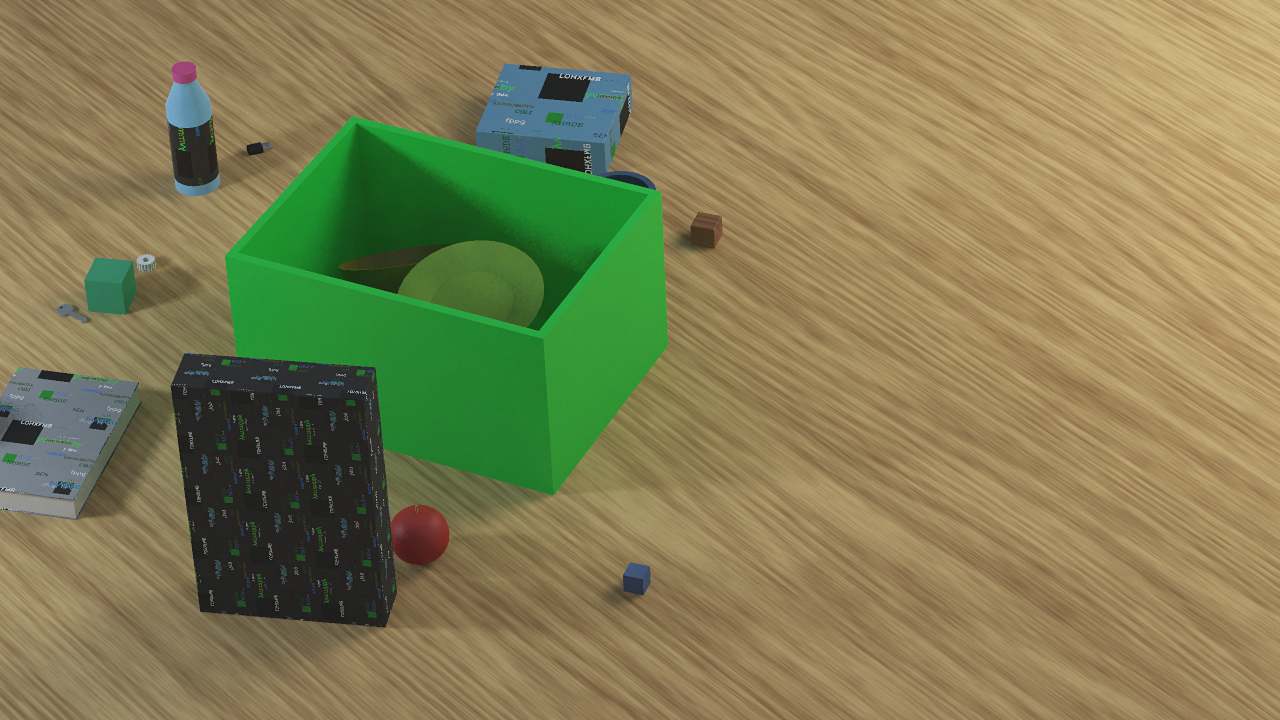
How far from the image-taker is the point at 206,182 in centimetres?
543.8

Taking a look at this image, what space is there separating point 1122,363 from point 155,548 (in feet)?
3.705

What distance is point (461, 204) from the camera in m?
5.169

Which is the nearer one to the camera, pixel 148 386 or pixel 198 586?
pixel 198 586

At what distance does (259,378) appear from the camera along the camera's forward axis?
4.634m

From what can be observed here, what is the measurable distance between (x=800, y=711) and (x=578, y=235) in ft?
2.394

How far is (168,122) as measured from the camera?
5.398m

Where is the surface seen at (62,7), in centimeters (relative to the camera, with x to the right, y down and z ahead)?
(-75.6, -46.1, 579.9)

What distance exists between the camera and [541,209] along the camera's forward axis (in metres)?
5.117

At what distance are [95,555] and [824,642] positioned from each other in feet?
2.694

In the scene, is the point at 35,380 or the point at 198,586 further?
the point at 35,380

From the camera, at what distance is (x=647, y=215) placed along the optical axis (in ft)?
16.447

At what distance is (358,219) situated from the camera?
5235 mm

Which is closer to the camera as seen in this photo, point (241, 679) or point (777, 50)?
point (241, 679)

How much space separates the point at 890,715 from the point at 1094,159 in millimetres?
1045

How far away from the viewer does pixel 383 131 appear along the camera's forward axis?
5157mm

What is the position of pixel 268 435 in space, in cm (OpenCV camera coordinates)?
(-39.0, 7.9, 464.9)
